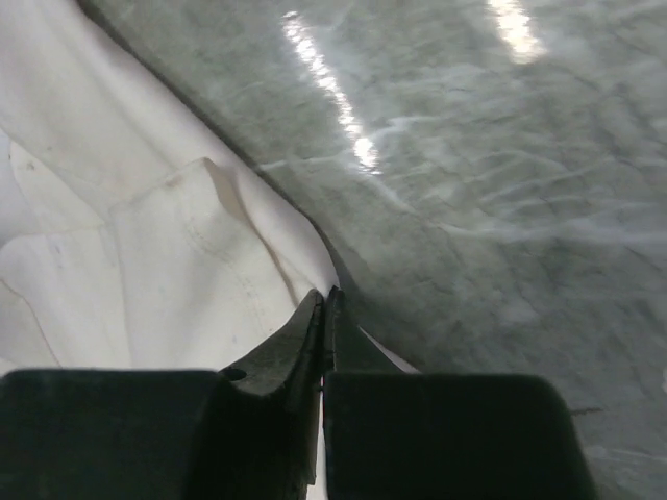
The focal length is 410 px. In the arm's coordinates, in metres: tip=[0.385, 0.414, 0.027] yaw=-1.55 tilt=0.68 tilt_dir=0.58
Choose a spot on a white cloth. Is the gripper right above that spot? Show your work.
White cloth: at (136, 260)
Where the gripper would land: (333, 293)
Error right in the image ≈ -0.080 m
Error up in the image ≈ 0.008 m
Image right, in the arm's axes = (cos(yaw), sin(yaw)) = (cos(-1.55), sin(-1.55)) = (0.021, -1.000)
Image up, in the arm's axes = (-sin(yaw), cos(yaw)) = (1.000, 0.021)
Move = error right × image right + error up × image up = -0.080 × (0.021, -1.000) + 0.008 × (1.000, 0.021) = (0.006, 0.080) m
New position = tip + move = (0.385, 0.414) + (0.006, 0.080) = (0.391, 0.494) m
Distance to move = √(0.006² + 0.080²) = 0.080 m
Lined up (within 0.02 m)? 0.080 ≥ 0.02, so no
